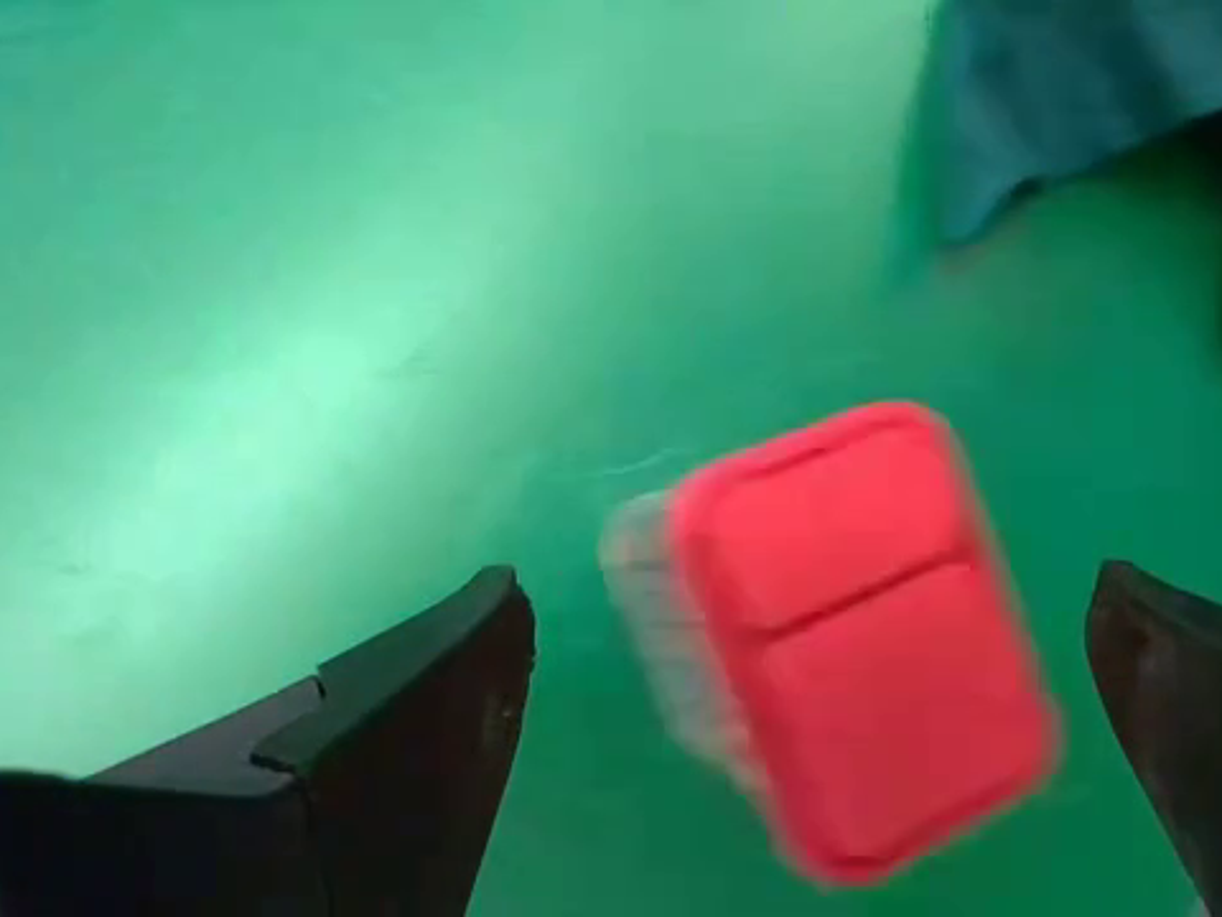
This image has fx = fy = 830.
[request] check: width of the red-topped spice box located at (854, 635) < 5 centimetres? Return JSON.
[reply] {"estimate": false}
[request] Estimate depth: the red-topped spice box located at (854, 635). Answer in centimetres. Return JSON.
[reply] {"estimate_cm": 12.3}
